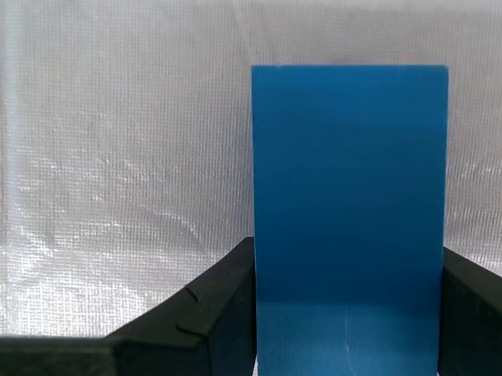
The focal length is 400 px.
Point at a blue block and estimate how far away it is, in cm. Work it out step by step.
Position in the image: (351, 136)
Edge pixels: (255, 247), (442, 245)
Size in pixels = √((442 - 255)² + (247 - 245)²) = 187 px
Physical size ≈ 4.0 cm
Depth = focal length × physical size / size in pixels = 400 × 4.0 / 187 = 8.6 cm
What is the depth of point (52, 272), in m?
0.121
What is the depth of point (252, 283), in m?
0.083
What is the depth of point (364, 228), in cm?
8.5
